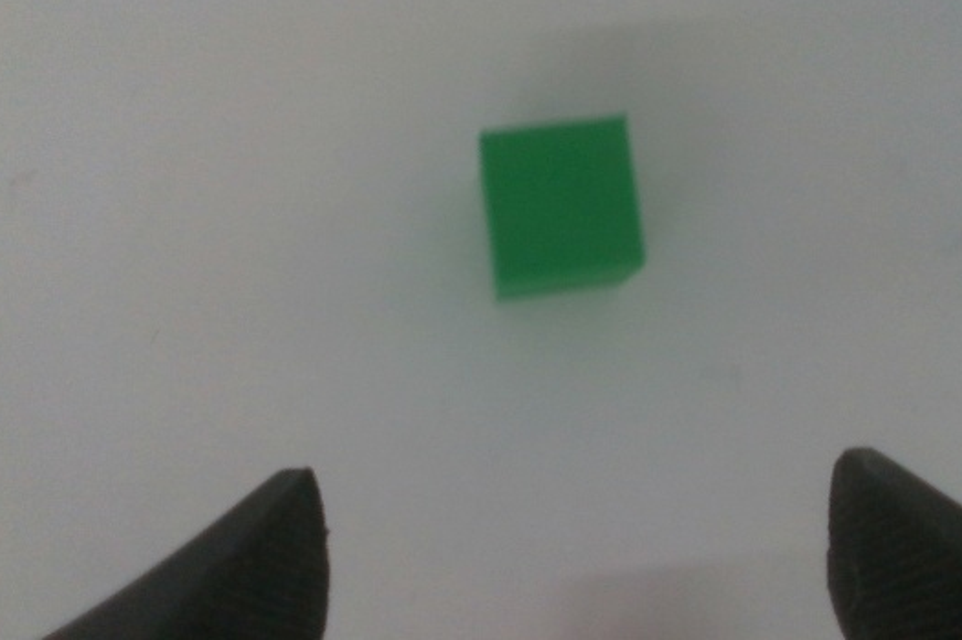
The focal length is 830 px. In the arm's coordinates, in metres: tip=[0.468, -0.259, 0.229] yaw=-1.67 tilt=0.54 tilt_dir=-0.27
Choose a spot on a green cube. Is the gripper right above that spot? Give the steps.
Green cube: pixel (556, 167)
Where the gripper would land: (530, 469)
Offset right in the image ≈ 0.009 m
Offset up in the image ≈ 0.094 m
Image right, in the arm's axes = (cos(yaw), sin(yaw)) = (cos(-1.67), sin(-1.67)) = (-0.099, -0.995)
Image up, in the arm's axes = (-sin(yaw), cos(yaw)) = (0.995, -0.099)
Move = offset right × image right + offset up × image up = 0.009 × (-0.099, -0.995) + 0.094 × (0.995, -0.099) = (0.093, -0.018) m
Target = tip + move = (0.468, -0.259) + (0.093, -0.018) = (0.561, -0.277) m
Length of the move = √(0.093² + (-0.018)²) = 0.095 m
Lined up (within 0.02 m)? 0.095 ≥ 0.02, so no
